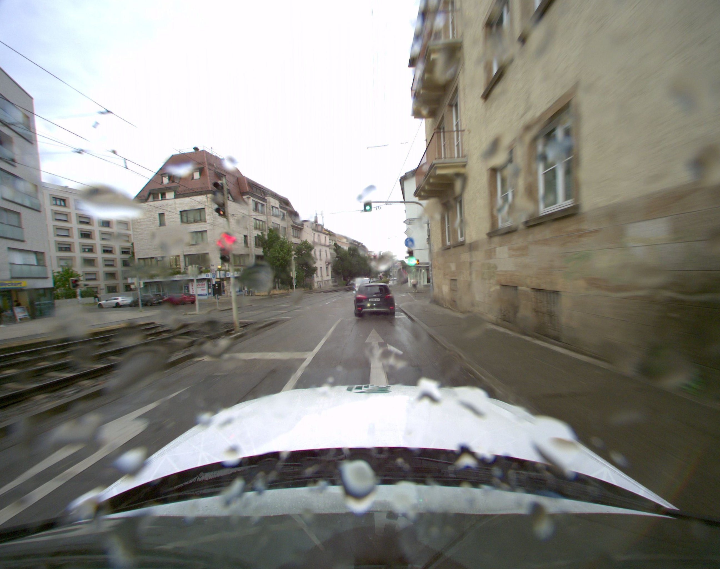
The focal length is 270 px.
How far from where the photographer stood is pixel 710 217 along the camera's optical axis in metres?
2.71

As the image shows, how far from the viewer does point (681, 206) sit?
9.72 ft

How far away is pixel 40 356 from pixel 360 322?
9833 mm

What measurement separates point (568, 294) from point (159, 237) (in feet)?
162

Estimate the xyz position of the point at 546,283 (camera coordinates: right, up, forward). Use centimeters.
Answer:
(358, -2, 532)

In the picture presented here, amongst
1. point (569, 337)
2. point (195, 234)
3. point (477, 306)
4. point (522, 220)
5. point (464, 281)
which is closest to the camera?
point (569, 337)

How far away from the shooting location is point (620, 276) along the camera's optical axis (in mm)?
3753

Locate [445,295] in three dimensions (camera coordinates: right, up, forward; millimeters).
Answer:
(3750, -595, 12561)

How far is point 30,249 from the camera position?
21.9m

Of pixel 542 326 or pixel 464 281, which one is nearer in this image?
pixel 542 326

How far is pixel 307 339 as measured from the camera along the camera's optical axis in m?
7.43

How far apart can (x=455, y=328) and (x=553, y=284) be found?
2883 mm

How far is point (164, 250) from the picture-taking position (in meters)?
39.7

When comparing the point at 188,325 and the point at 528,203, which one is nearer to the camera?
the point at 528,203

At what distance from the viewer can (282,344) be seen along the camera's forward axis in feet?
22.8

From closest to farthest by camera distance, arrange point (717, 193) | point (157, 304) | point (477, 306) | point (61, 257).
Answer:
point (717, 193)
point (477, 306)
point (157, 304)
point (61, 257)

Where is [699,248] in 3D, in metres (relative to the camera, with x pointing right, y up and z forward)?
(3.50, 0.35, 2.83)

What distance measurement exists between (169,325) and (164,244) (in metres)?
35.8

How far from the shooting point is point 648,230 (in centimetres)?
334

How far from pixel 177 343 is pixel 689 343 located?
38.4 ft

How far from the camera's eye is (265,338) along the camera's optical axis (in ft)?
25.6

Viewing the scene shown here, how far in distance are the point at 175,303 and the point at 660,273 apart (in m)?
40.7

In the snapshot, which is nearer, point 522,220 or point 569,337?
point 569,337
